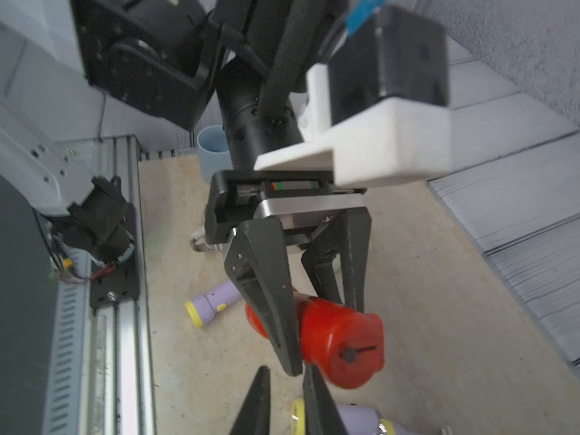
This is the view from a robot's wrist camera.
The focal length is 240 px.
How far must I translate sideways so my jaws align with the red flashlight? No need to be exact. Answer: Right: 2 cm
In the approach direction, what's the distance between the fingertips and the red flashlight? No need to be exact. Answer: 2 cm
